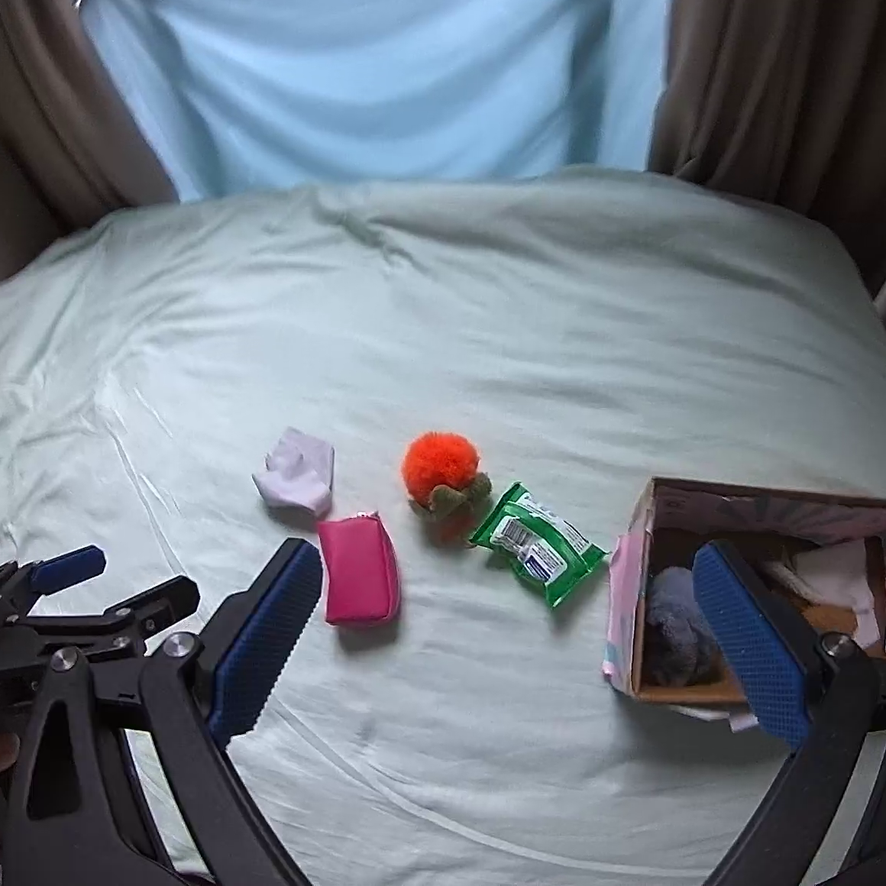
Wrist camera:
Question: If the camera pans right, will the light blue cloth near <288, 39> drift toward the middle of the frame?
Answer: no

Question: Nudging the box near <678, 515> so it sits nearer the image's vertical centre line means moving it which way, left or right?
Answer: left

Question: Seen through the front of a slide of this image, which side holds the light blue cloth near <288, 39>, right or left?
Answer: left

